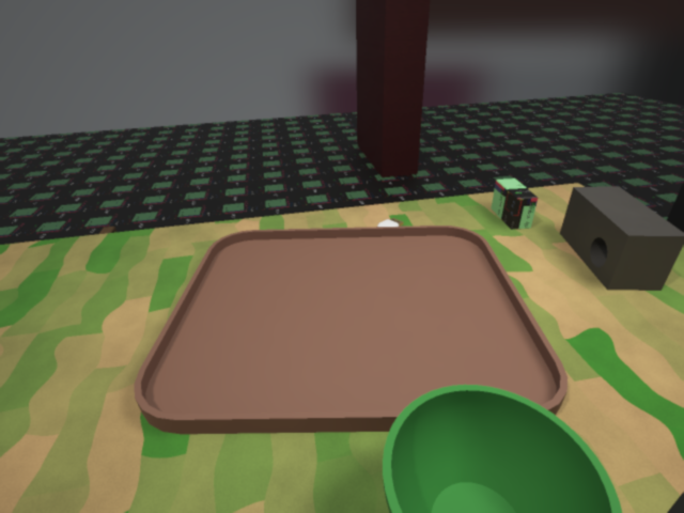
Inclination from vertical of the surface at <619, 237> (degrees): 1
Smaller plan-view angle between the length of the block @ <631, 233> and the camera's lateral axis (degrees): 87
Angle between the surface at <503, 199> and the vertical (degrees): 0
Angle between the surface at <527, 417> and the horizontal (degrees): 82
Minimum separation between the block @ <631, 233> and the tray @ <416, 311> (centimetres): 7.9
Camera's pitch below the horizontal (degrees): 32
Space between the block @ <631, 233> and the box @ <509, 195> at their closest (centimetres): 2.7
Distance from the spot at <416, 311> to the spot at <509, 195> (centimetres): 18.7
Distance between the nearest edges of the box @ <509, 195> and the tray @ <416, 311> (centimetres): 5.1
